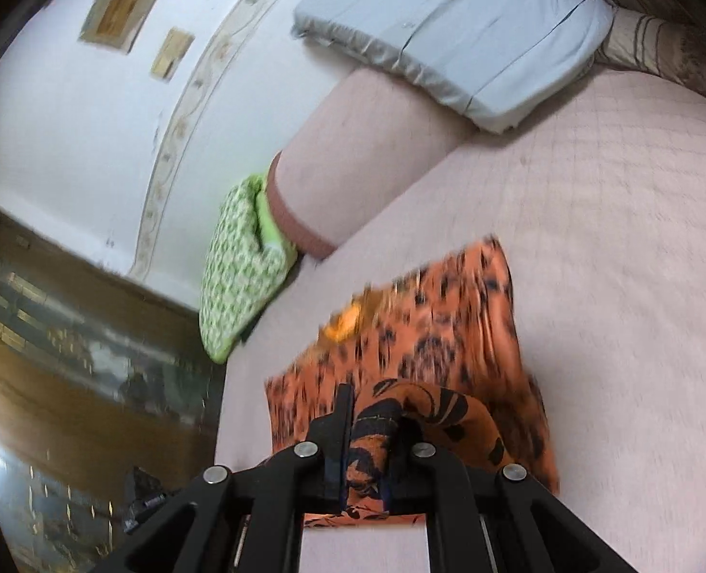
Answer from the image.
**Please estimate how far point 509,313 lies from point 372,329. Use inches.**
About 7.7 in apart.

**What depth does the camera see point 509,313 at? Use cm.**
Maybe 24.6 cm.

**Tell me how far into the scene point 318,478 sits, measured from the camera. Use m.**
0.068 m or so.

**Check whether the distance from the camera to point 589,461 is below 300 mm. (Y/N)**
Y

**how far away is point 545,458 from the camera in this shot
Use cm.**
Its depth is about 16.3 cm.

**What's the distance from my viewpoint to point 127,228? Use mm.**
It's about 1021 mm away.

